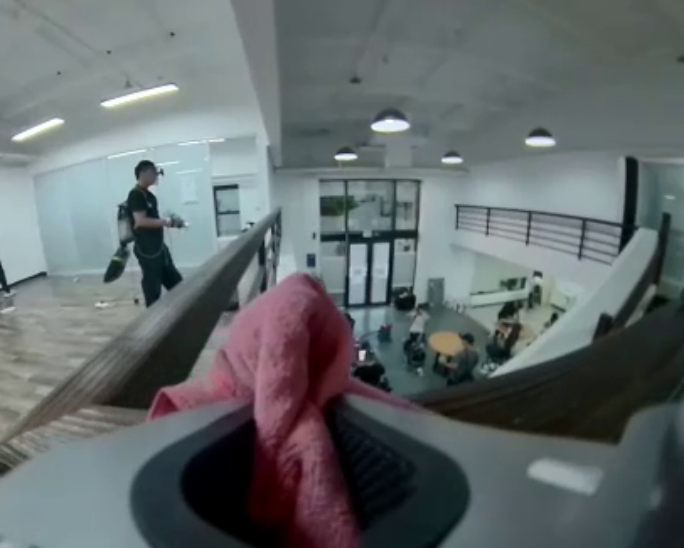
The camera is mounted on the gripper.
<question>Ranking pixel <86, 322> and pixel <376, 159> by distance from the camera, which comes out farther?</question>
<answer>pixel <376, 159></answer>
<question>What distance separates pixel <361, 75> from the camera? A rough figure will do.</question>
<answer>3.9m</answer>
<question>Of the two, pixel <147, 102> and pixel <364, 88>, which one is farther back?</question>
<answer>pixel <364, 88></answer>
